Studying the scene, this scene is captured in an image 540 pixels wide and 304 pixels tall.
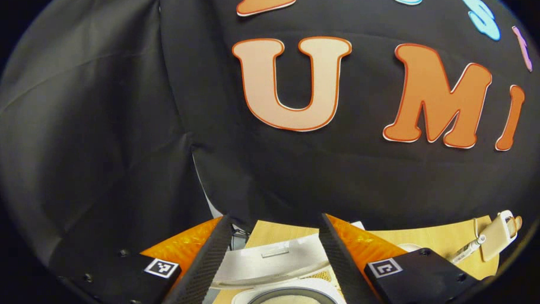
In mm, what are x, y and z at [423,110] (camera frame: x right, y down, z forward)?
(410, -119, 373)

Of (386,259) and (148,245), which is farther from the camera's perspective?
(148,245)

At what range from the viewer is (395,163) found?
0.483 meters

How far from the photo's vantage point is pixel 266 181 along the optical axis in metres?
0.752

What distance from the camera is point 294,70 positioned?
445 millimetres

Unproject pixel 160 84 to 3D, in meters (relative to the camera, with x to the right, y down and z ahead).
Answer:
(-0.392, -0.263, 0.553)

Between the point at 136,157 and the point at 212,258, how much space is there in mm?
563

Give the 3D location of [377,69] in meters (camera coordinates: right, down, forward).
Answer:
(0.265, -0.227, 0.370)

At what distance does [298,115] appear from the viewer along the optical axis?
1.681ft

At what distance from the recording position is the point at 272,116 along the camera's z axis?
0.543m

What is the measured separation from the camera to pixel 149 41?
45.1 centimetres

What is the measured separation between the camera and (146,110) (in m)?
0.520

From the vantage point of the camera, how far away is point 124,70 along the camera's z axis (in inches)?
15.76

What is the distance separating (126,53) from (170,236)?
0.781 meters

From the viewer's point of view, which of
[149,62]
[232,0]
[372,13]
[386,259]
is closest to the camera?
[386,259]

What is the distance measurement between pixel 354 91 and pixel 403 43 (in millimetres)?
209

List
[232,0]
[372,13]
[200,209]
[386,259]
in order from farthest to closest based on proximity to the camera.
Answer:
1. [200,209]
2. [232,0]
3. [372,13]
4. [386,259]

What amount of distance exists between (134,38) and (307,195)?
2.868 feet

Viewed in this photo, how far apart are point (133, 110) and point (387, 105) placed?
73.9 cm

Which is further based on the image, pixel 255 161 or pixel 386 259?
pixel 255 161

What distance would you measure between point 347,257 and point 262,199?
76.2 cm

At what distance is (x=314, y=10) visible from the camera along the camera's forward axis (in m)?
0.337

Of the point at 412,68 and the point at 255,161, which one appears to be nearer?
the point at 412,68
